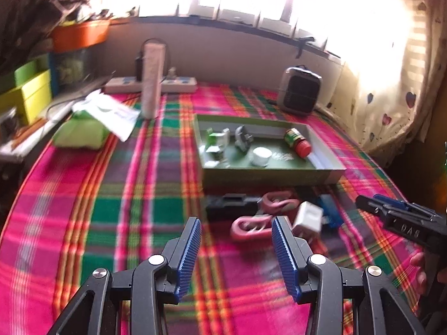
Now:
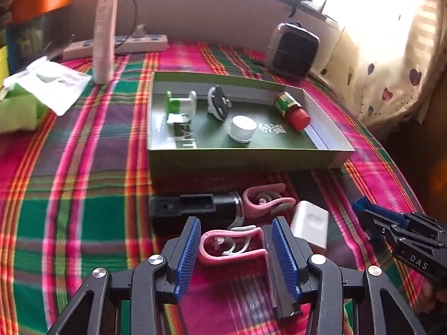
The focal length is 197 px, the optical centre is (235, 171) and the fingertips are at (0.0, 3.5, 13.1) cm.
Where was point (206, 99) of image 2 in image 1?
[233, 135]
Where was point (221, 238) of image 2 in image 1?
[247, 222]
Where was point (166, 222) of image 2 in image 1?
[215, 211]
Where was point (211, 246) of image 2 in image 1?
[241, 227]
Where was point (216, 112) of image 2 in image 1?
[241, 145]
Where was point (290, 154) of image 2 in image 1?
[296, 172]
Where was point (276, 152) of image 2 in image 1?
[286, 171]
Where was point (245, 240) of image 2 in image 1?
[263, 223]
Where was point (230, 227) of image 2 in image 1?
[255, 214]
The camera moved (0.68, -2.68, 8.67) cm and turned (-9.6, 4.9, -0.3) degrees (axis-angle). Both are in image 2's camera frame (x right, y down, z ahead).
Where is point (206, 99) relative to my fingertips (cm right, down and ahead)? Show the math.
Same point in image 1: (233, 135)
Lens distortion: too large to triangulate
Depth ≈ 25.7 cm
Right of the camera ≈ -4.0 cm
Down from the camera ≈ -9.8 cm
Offset = (right, down, depth) - fingertips = (-4.0, -9.8, 25.7) - (0.0, 3.5, 13.1) = (-4.0, -13.3, 12.6) cm
Between the fingers? no
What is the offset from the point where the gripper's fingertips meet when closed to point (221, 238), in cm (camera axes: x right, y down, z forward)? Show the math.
Same point in image 1: (247, 222)
Lens distortion: small
With the camera's turn undone = (247, 222) rotated by (9.6, -4.9, 0.3) degrees = (230, 188)
Parallax in y = 188 - 238 = -50 px
Pixels from centre = 188 - 171 = 17 px
Depth = (focal length · move down - pixels from centre · move ahead) / parallax = (197 · (-2.68) - 17 · 8.67) / (-50) = (-527.96 - 147.39) / (-50) = -675.35 / (-50) = 13.5 cm
Right of the camera ≈ -1.0 cm
Down from the camera ≈ 4.8 cm
Offset = (right, down, depth) - fingertips = (-1.0, 4.8, 13.5) - (0.0, 3.5, 13.1) = (-1.0, 1.3, 0.4) cm
Between the fingers? maybe
